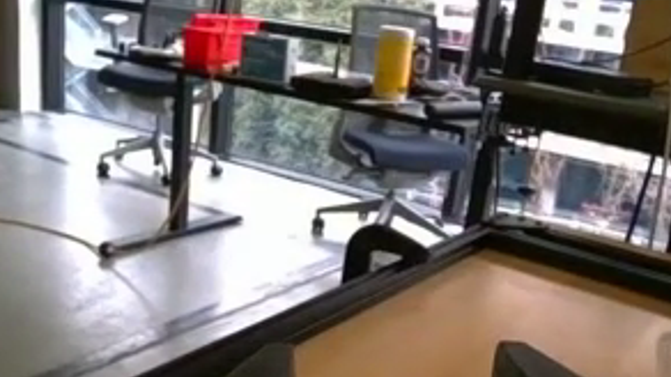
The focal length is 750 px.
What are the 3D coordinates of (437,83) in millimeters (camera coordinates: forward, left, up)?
(2381, -320, 325)

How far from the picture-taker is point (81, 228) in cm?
295.6

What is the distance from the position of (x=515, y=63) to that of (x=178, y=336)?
1428mm

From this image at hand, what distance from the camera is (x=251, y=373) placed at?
0.294ft

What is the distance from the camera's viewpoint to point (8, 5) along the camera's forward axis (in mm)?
4317

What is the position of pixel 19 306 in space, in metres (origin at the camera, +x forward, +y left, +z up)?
(2.266, 0.980, -0.367)

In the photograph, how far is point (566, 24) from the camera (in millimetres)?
3060

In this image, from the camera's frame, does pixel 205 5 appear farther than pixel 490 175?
Yes

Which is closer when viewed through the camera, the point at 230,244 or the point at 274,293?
the point at 274,293

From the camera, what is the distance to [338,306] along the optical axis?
0.566 meters

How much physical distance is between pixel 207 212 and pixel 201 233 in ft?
0.811

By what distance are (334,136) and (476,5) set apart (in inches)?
35.69

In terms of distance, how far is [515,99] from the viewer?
1.143 metres

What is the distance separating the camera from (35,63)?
452.3 centimetres

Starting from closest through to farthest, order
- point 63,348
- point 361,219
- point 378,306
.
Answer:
point 378,306 → point 63,348 → point 361,219

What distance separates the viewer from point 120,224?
3.068 meters

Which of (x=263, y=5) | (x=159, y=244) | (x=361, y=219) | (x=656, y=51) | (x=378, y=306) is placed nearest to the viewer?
(x=378, y=306)

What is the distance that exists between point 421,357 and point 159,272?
2.265m

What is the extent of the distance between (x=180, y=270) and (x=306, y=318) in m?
2.251

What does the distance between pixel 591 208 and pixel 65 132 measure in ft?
9.604

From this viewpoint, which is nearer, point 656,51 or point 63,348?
point 656,51

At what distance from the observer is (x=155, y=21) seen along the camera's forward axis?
145.85 inches

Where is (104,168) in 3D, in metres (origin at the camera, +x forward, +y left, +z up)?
(3.662, 1.136, 0.092)
